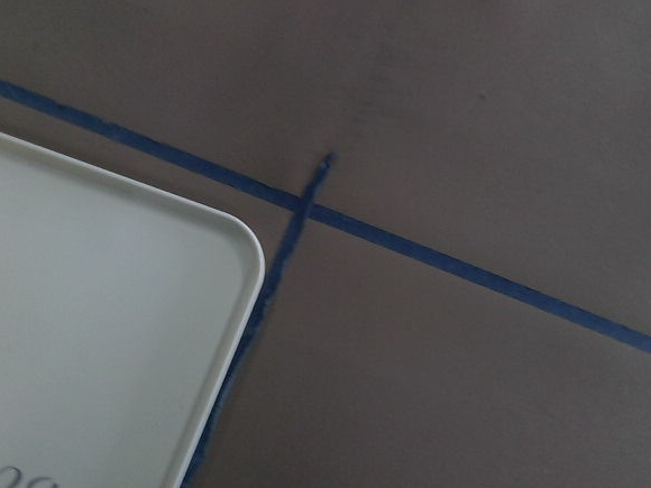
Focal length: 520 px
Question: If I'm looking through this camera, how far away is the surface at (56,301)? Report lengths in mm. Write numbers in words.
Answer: Three hundred seven millimetres

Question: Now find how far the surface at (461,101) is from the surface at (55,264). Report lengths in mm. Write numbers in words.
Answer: Two hundred seventy-one millimetres

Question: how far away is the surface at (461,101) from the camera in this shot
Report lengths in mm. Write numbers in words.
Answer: Three hundred thirty-nine millimetres

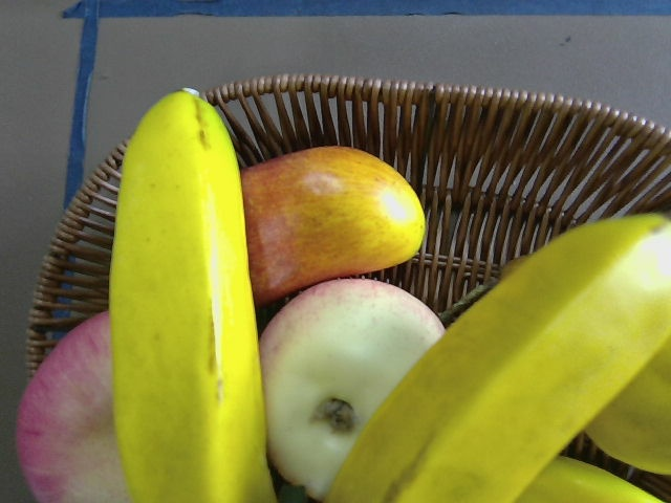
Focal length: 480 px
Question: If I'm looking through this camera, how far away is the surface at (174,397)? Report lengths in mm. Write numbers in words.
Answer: One hundred thirty-one millimetres

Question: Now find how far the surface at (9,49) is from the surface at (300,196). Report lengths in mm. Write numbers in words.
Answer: Two hundred fourteen millimetres

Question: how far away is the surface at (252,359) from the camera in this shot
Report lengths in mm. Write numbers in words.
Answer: One hundred forty-one millimetres

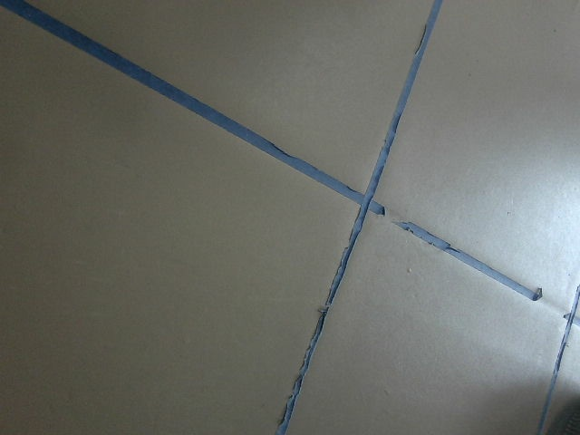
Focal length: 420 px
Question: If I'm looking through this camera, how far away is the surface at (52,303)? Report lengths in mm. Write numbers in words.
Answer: Two hundred eighty-three millimetres

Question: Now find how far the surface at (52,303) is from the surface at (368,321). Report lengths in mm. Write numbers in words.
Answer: Two hundred seventy-two millimetres

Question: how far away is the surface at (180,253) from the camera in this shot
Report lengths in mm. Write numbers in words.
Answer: Three hundred twenty-two millimetres

